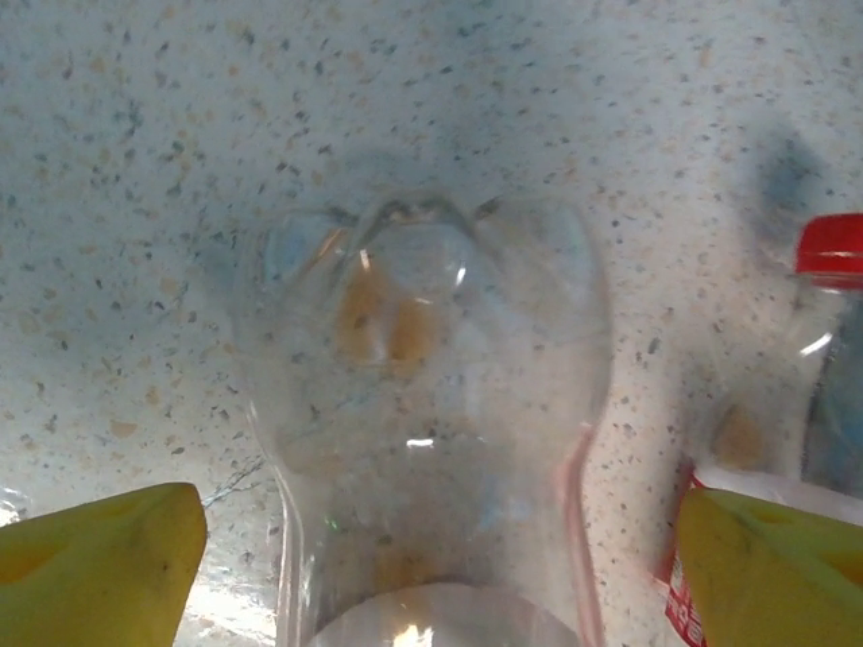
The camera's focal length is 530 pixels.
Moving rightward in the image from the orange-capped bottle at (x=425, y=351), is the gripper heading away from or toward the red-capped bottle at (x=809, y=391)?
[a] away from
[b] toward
b
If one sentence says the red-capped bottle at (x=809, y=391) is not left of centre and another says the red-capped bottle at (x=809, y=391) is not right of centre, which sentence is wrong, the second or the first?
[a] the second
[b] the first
a
